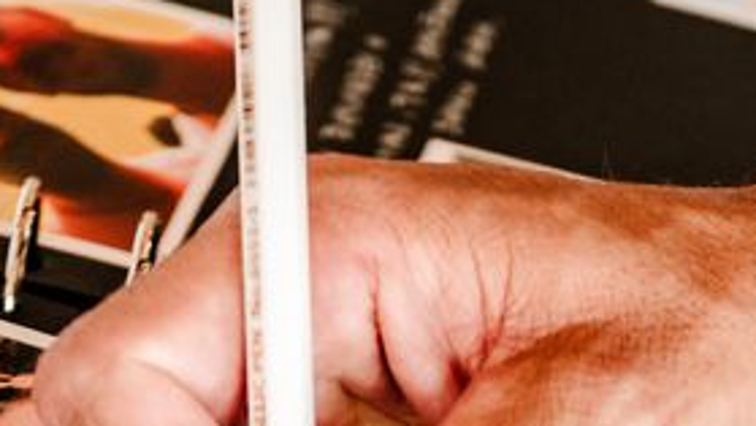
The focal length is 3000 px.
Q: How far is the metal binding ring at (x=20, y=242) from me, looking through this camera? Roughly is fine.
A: 17 in
